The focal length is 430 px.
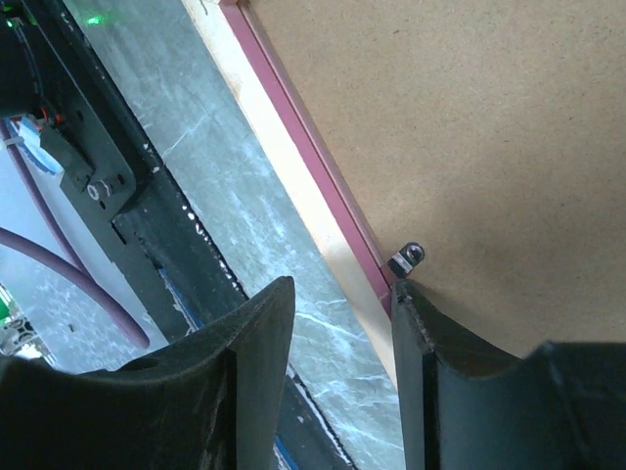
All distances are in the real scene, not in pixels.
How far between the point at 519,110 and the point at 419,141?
3.0cm

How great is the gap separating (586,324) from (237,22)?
0.461 feet

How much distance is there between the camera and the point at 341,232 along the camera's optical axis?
14.5 centimetres

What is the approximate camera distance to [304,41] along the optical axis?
0.13 m

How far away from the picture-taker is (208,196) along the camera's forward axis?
8.67 inches

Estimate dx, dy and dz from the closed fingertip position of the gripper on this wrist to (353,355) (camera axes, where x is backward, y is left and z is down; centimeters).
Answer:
(-5.3, -0.9, 4.0)

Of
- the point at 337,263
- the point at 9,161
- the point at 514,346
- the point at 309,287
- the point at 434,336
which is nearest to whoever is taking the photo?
the point at 434,336

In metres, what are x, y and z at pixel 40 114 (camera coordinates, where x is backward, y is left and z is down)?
(-0.261, 0.157, -0.070)

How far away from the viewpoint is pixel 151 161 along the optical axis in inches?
9.39

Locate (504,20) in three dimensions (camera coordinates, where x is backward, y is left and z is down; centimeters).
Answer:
(-9.4, -4.5, -5.0)

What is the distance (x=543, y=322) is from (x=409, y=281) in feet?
0.15

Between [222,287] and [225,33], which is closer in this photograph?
[225,33]

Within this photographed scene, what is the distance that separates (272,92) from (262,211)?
0.07m

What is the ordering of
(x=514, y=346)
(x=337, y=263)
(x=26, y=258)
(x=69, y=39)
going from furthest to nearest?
(x=26, y=258), (x=69, y=39), (x=337, y=263), (x=514, y=346)

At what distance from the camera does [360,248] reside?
14.8 cm

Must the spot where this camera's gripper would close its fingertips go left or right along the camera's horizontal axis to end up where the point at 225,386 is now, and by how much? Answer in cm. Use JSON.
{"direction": "left", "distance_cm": 2.5}

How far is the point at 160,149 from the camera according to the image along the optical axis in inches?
9.05

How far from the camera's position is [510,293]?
125mm

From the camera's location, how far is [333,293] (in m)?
0.19

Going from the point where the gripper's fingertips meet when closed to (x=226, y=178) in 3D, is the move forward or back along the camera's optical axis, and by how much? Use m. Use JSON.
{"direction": "forward", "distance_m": 0.057}

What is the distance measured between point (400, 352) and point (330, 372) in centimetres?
12.1

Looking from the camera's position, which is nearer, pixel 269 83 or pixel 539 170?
pixel 539 170

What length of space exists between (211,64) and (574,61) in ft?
0.45

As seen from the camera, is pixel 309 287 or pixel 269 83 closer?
pixel 269 83

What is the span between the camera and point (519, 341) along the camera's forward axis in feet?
0.42

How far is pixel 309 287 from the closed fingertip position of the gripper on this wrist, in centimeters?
5.3

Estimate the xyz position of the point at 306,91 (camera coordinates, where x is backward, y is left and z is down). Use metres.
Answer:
(-0.140, 0.002, -0.047)
